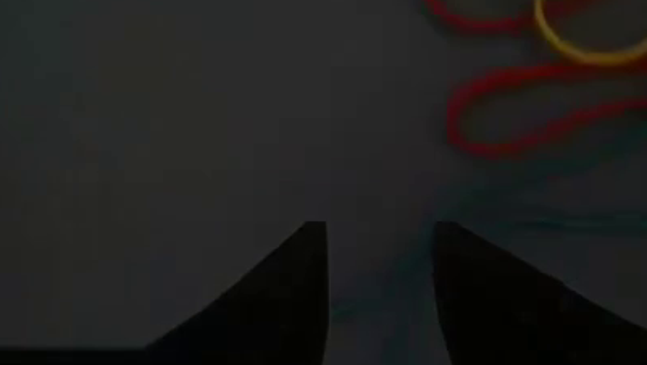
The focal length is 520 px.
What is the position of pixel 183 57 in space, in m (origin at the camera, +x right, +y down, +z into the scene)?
(-0.041, -0.037, 0.153)

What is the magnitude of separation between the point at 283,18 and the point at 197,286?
3.23 inches

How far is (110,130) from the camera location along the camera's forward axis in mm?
160

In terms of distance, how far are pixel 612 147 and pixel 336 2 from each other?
8.1 cm

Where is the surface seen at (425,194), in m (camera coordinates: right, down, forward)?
(0.027, 0.003, 0.140)

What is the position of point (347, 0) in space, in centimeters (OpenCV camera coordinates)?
(0.7, -5.0, 14.0)

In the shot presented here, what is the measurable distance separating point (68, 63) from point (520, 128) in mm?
135

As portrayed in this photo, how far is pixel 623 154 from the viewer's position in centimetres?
12.8

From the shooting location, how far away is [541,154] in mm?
133

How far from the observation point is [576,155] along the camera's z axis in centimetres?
13.1

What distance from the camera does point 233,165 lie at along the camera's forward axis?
5.98 inches

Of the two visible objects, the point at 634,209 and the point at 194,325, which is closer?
the point at 194,325

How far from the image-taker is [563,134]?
0.131 m

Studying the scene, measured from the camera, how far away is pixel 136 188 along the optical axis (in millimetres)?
159

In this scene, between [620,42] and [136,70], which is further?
[136,70]

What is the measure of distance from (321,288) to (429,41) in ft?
0.255

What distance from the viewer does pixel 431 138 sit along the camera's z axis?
13.8cm

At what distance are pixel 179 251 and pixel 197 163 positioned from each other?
0.088 ft

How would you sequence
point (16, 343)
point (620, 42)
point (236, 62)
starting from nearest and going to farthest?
point (620, 42) → point (236, 62) → point (16, 343)

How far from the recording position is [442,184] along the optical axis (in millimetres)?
139

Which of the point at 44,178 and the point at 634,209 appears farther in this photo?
the point at 44,178

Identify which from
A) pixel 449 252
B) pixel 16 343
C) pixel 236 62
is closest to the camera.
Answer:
pixel 449 252

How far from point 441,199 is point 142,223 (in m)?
0.089
